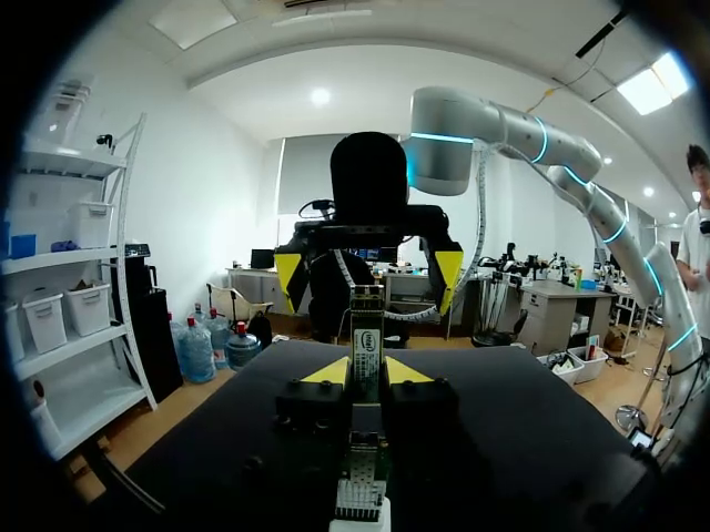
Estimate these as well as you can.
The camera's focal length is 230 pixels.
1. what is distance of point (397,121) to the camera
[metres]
Approx. 2.39 meters
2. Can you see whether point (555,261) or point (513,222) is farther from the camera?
Point (513,222)
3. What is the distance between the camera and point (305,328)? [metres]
Approx. 2.77 meters
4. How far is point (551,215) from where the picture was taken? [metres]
Approx. 2.47 meters
